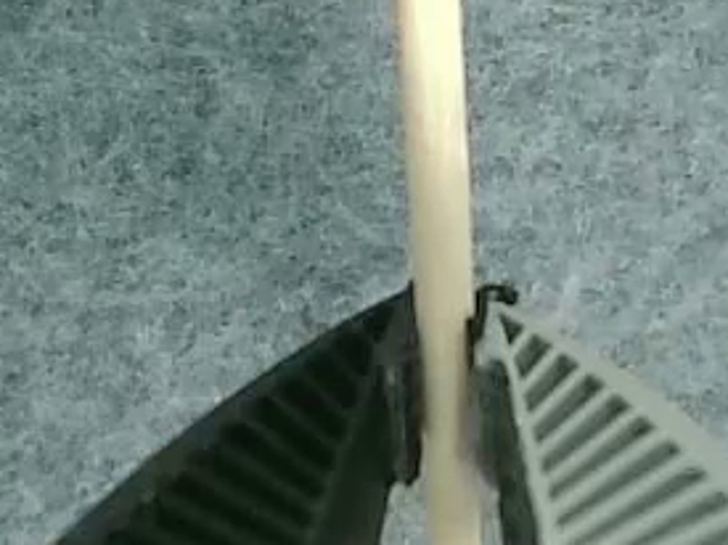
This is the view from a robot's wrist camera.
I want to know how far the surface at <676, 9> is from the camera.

16 cm

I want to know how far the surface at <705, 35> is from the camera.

16 cm

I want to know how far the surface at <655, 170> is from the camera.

17 cm

